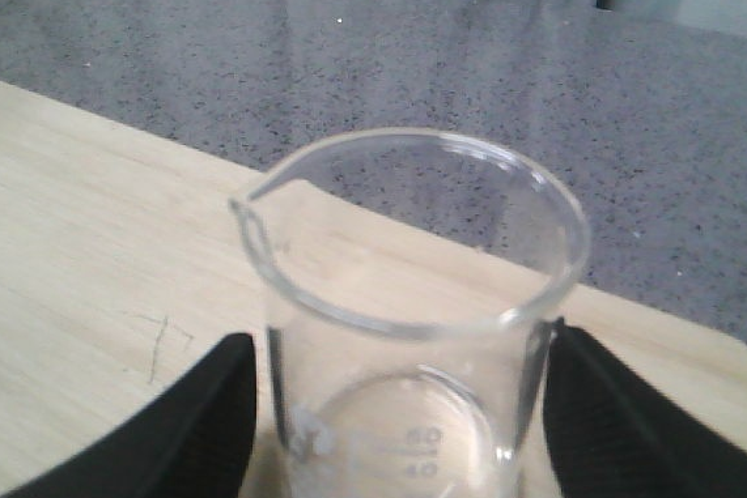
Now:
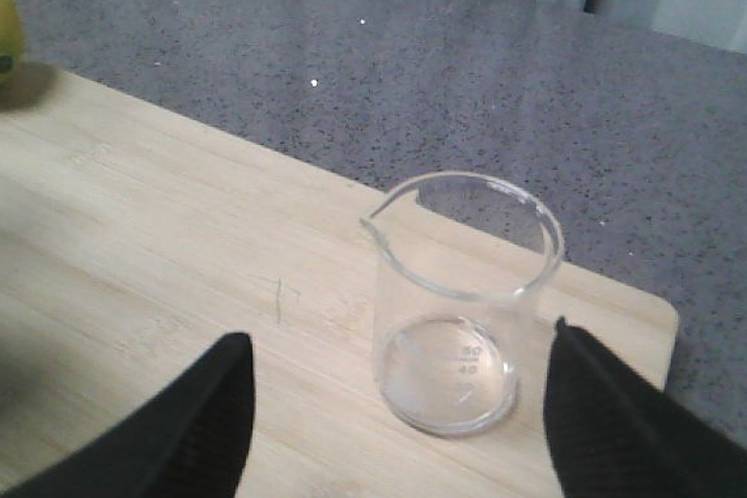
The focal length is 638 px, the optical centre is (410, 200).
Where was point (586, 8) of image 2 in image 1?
[599, 4]
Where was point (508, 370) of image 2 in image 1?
[504, 455]
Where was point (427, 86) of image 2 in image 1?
[410, 83]
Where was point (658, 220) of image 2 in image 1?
[711, 229]
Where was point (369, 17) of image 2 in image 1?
[348, 16]
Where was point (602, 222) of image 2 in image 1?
[636, 234]
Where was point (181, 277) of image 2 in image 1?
[19, 316]
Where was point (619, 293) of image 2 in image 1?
[672, 326]
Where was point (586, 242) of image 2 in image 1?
[617, 259]
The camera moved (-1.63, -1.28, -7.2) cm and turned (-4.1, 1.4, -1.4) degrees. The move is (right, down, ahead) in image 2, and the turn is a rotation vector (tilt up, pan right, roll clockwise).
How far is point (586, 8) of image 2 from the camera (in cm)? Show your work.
In image 1: (599, 4)
Lens distortion: small
Without the rotation = (599, 4) rotated by (4.1, -1.4, 1.4) degrees = (592, -41)
Disparity in y = -41 − 8 = -49 px
Pixels from centre = -41 − 200 = -241 px
Depth = (focal length × move down − pixels from centre × move ahead) ÷ disparity = (638 × (-1.28) − (-241) × (-7.2)) ÷ (-49) = (-816.64 − 1735.2) ÷ (-49) = -2551.84 ÷ (-49) = 52.1 cm
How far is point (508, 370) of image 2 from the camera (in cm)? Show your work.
In image 1: (504, 455)
Lens distortion: small
Without the rotation = (504, 455) rotated by (4.1, -1.4, 1.4) degrees = (480, 405)
Disparity in y = 405 − 370 = 35 px
Pixels from centre = 405 − 200 = 205 px
Depth = (focal length × move down − pixels from centre × move ahead) ÷ disparity = (638 × (-1.28) − 205 × (-7.2)) ÷ 35 = (-816.64 − (-1476)) ÷ 35 = 659.36 ÷ 35 = 18.8 cm
